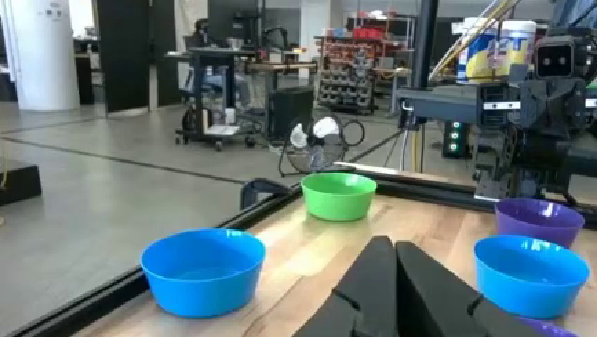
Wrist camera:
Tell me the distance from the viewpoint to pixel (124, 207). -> Close to 251.8 centimeters.
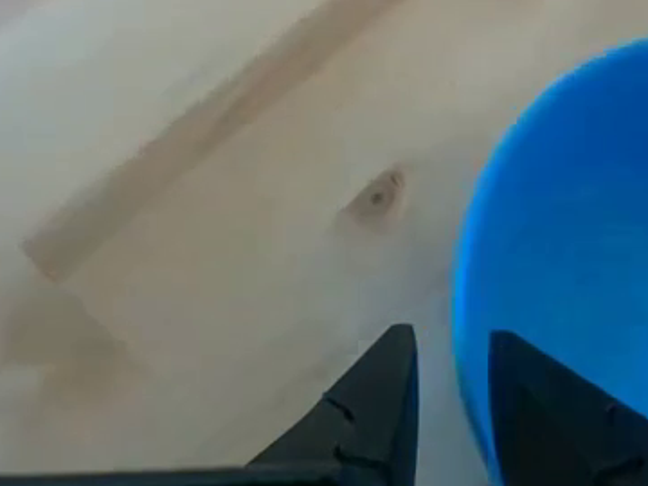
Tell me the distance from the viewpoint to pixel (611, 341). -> Close to 14.1 centimeters.
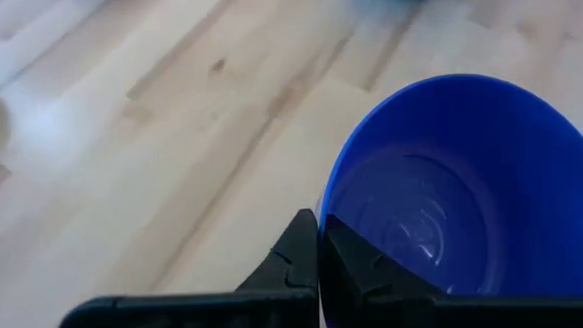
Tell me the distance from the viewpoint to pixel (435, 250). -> Close to 14.0 centimeters.
